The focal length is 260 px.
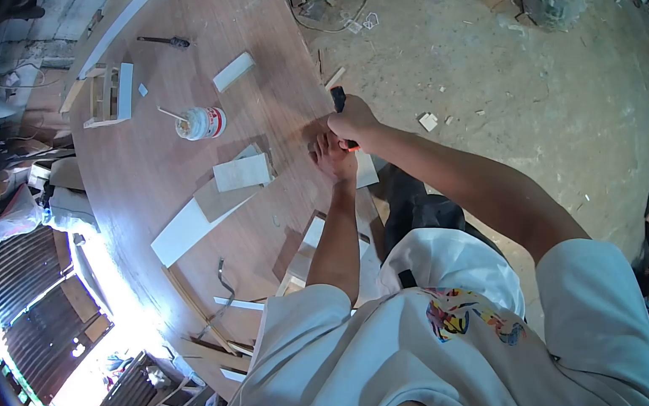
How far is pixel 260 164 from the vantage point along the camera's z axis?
0.597 meters

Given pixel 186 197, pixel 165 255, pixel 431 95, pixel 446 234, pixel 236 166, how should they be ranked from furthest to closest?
pixel 431 95, pixel 165 255, pixel 186 197, pixel 236 166, pixel 446 234

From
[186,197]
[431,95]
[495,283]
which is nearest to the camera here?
[495,283]

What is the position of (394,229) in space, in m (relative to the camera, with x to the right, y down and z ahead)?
(0.146, 0.058, 0.534)

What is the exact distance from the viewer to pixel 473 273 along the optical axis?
422mm

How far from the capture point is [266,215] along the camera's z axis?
69.2 centimetres

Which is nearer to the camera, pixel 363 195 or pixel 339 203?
pixel 339 203

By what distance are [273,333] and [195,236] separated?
571mm

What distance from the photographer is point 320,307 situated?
0.297 m

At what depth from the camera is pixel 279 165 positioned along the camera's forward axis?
25.28 inches

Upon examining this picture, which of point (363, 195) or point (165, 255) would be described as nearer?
point (363, 195)

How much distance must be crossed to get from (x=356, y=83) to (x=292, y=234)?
0.917 meters

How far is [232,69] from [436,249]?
64.4 centimetres

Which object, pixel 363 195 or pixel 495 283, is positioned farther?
pixel 363 195

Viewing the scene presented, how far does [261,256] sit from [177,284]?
0.433m

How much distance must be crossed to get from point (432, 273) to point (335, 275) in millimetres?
188

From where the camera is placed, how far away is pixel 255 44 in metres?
0.560

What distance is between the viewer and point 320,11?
1140 mm

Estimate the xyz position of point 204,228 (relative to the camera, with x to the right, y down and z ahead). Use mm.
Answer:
(-360, 77, 716)

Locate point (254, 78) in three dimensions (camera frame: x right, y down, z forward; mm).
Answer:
(-184, -311, 589)

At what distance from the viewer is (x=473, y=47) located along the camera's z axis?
3.420ft

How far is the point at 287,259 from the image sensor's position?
2.317 ft

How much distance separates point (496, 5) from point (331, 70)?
1078mm
